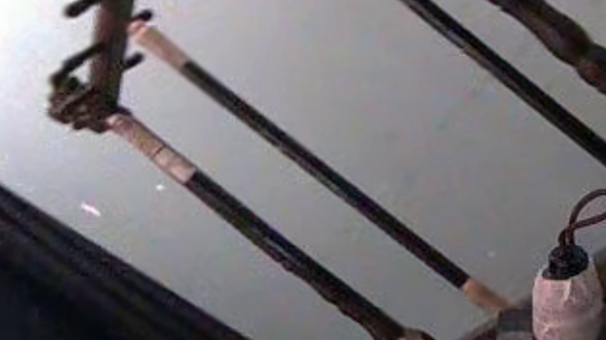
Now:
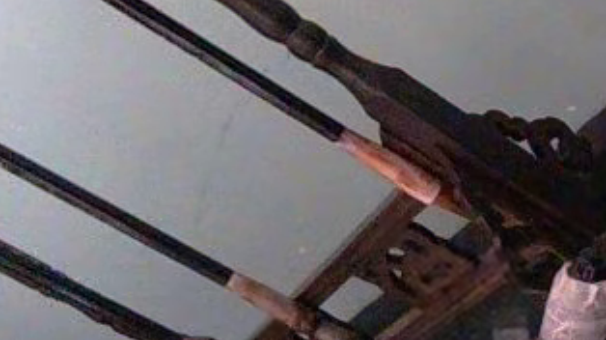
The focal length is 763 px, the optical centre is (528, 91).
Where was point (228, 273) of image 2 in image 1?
[463, 277]
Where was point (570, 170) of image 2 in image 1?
out of view
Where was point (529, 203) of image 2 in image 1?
out of view
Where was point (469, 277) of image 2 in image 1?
out of view
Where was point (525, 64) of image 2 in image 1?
out of view
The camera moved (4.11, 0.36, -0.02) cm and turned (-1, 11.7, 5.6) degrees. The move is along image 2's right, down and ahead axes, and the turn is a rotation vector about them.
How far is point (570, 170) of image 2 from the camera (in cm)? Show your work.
Same point in image 1: out of view, so can't triangulate
Depth ~ 28.3 cm
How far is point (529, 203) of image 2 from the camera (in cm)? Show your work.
Same point in image 1: out of view, so can't triangulate
Depth ~ 26.0 cm
